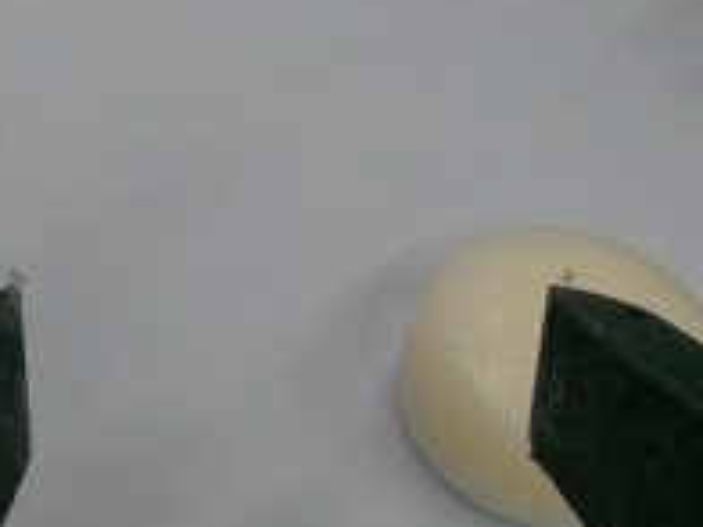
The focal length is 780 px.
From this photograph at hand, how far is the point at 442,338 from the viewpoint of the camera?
171 mm

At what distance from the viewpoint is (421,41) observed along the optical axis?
290 millimetres

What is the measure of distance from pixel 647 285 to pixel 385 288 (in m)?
0.064

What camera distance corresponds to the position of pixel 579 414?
0.097 meters

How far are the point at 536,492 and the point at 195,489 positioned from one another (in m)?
0.072

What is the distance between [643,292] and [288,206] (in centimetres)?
9.7

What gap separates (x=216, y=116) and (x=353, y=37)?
0.065 metres

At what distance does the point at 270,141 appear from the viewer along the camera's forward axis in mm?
247

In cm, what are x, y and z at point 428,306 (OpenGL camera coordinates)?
(1.6, -1.0, -17.8)

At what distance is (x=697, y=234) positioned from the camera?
0.251 m

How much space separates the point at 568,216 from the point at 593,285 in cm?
6.8

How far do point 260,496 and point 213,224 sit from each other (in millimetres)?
82

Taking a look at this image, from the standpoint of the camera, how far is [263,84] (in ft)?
0.863

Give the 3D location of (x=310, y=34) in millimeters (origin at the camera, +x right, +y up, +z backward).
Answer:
(-16, 82, -283)

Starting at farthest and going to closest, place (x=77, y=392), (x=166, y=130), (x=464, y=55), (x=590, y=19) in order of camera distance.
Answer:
(x=590, y=19), (x=464, y=55), (x=166, y=130), (x=77, y=392)

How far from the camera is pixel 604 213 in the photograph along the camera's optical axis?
0.250 m

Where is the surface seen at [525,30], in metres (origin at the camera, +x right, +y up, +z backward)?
(0.061, 0.084, -0.303)

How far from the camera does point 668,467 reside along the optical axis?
8.3 cm

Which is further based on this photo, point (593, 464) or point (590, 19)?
point (590, 19)

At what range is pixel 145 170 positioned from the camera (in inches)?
9.06

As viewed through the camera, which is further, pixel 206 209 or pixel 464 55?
pixel 464 55

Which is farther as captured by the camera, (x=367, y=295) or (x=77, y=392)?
(x=367, y=295)

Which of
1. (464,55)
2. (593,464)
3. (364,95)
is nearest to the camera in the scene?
(593,464)
